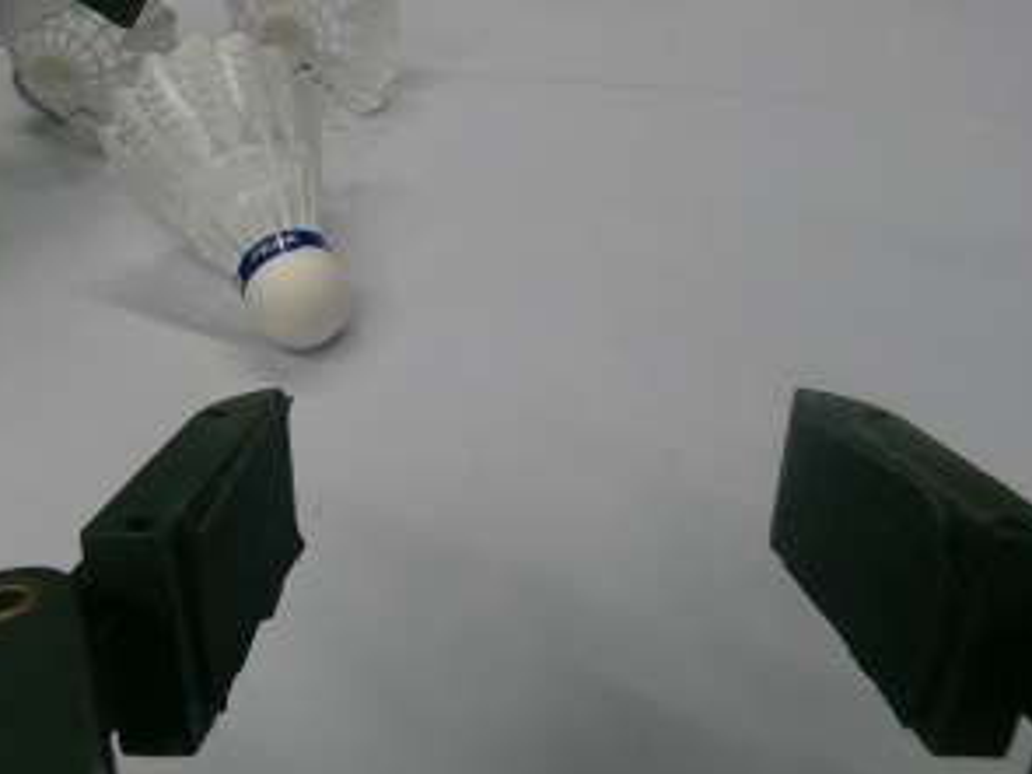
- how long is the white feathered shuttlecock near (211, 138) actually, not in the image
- Around 2.9 inches.
